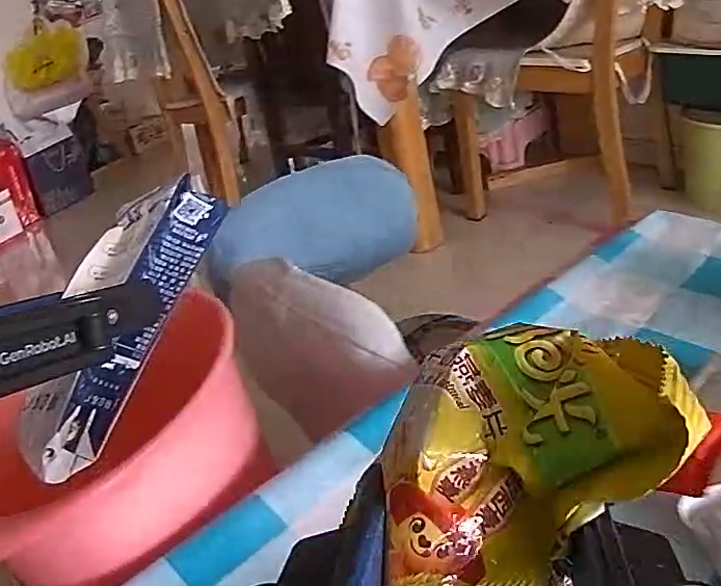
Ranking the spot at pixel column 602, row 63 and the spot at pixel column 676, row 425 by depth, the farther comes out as the spot at pixel column 602, row 63.
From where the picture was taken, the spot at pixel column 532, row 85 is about 4 feet away.
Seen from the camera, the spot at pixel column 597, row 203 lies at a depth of 5 feet.
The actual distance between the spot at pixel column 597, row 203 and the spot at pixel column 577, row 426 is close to 5 feet.
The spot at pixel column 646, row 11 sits 5 feet from the camera.
